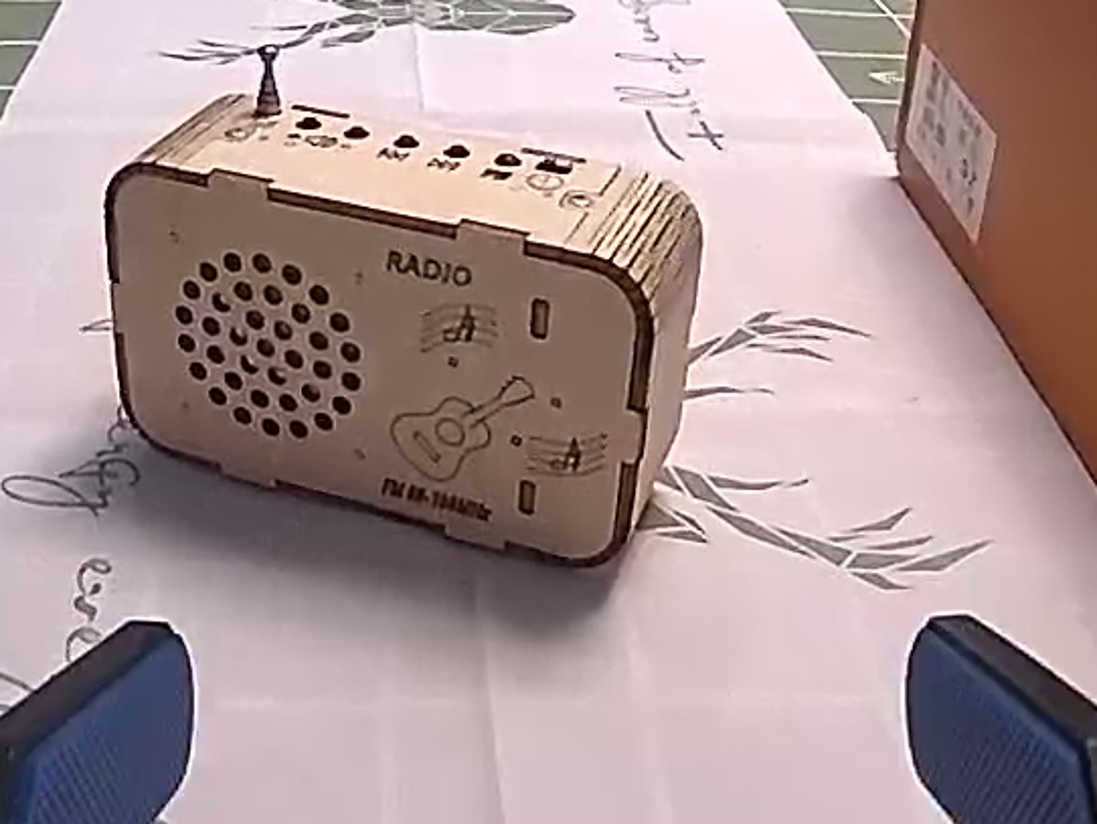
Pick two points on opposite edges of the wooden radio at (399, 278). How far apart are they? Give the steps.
Physical span ≈ 7.7 cm
Edge pixels: (341, 496), (438, 134)
Span in the image = √((438 − 341)² + (496 − 134)²) = 375 px
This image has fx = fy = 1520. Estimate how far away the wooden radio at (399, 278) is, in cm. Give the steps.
Depth = focal length × physical span ÷ span in the image = 1520 × 7.7 ÷ 375 = 31.2 cm
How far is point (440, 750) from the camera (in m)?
0.26
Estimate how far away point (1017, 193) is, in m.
0.39
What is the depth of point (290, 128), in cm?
30.8
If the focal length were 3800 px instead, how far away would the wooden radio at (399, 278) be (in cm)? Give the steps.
Depth = focal length × physical span ÷ span in the image = 3800 × 7.7 ÷ 375 = 78.0 cm
